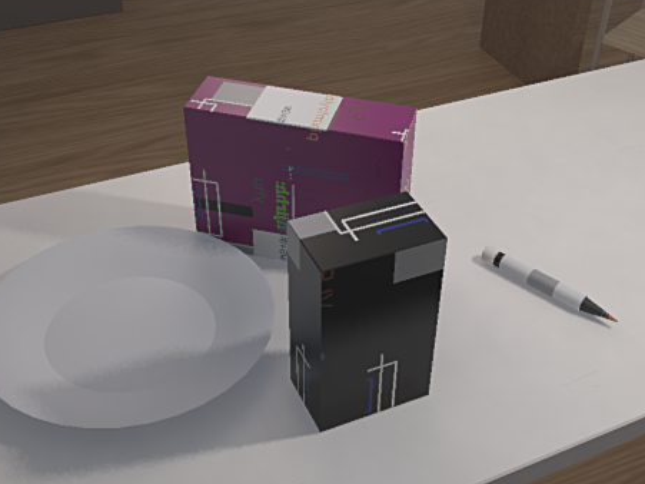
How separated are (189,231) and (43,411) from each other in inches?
9.60

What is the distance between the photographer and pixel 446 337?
0.81m

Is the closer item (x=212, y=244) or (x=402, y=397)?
(x=402, y=397)

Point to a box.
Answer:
(288,158)

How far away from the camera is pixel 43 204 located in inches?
38.12

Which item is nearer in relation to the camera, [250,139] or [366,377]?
[366,377]

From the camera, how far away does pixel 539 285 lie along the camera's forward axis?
855mm

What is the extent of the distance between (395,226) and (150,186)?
0.41m

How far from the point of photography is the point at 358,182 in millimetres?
816

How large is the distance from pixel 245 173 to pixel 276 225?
6.1 cm

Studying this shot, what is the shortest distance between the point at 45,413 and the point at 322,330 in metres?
0.23

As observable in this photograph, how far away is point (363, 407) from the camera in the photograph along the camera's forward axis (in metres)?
0.73

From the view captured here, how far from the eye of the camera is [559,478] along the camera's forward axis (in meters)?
1.65

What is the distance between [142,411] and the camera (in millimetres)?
724

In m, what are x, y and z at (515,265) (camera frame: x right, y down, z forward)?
(0.188, 0.023, 0.870)

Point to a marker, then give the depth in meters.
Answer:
(542, 282), 0.853 meters

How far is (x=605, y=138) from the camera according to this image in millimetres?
1085

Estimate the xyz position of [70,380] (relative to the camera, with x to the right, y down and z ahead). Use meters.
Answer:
(-0.209, 0.116, 0.767)

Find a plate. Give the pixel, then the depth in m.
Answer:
[123, 327], 0.818 m

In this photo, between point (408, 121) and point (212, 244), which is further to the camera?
point (212, 244)
